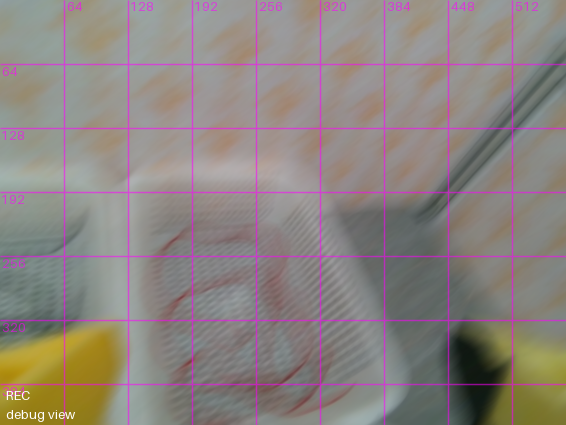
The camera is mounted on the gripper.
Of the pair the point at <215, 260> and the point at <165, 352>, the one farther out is the point at <215, 260>.
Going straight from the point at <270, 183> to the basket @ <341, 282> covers 7.3 inches.
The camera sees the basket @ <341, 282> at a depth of 17.3 inches.
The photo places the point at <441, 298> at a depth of 23.2 inches.
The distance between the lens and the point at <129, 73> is 14.2 inches.
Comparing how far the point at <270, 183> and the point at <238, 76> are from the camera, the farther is the point at <270, 183>.
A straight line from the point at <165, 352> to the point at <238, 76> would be 13.0 inches long.
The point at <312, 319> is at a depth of 18.8 inches.
